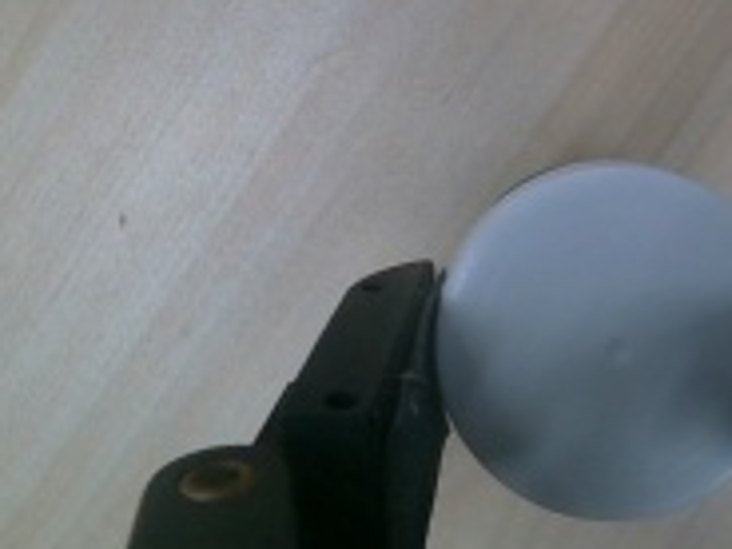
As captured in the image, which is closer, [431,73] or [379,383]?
[379,383]

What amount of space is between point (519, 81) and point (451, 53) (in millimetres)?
14

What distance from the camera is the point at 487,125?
0.164 meters

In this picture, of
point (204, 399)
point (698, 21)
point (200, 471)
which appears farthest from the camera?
point (204, 399)

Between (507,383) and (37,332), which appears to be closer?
(507,383)

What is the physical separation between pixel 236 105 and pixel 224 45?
11mm

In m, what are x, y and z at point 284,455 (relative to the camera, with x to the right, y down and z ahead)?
(-0.007, 0.015, 0.075)

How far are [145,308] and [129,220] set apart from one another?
0.056ft

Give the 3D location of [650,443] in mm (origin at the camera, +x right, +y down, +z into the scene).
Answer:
(31, 18, 90)

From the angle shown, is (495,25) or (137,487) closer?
(495,25)

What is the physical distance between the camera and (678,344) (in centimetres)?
8.9

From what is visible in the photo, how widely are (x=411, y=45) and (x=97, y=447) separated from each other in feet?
0.330

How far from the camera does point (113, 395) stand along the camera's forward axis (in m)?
0.181

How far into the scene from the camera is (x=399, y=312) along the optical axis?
0.306ft

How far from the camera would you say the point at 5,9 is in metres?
0.170

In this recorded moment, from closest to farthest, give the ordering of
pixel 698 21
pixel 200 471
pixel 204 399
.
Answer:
1. pixel 200 471
2. pixel 698 21
3. pixel 204 399

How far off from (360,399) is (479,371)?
0.072 ft

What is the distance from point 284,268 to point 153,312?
27 millimetres

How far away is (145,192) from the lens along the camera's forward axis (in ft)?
0.569

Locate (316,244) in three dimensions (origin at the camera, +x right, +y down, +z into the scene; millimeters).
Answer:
(-9, -6, 172)

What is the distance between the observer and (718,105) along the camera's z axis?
158mm

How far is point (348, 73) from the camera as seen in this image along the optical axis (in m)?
0.165

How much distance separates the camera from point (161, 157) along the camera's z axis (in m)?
0.172
